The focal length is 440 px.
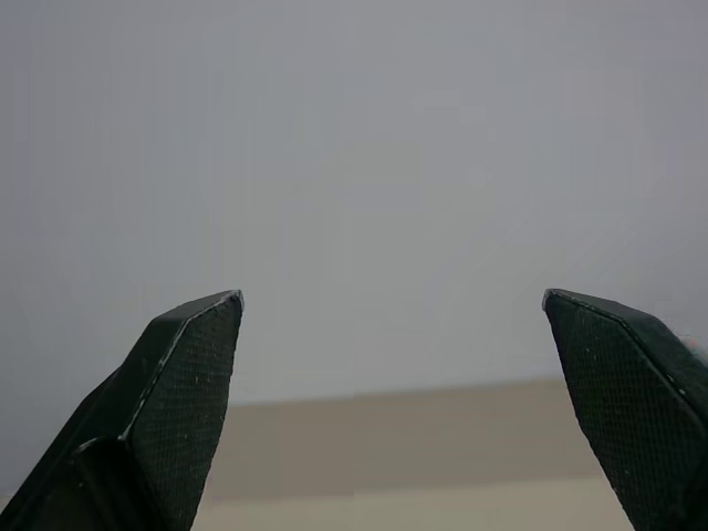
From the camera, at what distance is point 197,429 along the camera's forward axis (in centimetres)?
7.5

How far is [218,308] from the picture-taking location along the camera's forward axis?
89mm

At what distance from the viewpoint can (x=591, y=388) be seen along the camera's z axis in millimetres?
83

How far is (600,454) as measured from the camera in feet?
0.266

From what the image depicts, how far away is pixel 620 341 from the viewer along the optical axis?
0.073m

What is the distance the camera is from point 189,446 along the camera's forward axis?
7.2 cm

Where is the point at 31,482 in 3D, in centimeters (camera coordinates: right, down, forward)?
(-4.0, 2.6, 5.3)

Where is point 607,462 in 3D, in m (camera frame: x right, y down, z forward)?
(0.045, 0.035, 0.078)

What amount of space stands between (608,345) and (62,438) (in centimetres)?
8.6

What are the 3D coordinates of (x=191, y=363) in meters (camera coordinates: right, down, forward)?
(-0.028, 0.016, 0.074)

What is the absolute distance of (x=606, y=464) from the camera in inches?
3.09

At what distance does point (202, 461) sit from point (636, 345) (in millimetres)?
76

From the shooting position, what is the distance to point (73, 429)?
0.189ft

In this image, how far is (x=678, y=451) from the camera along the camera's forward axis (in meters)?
0.060
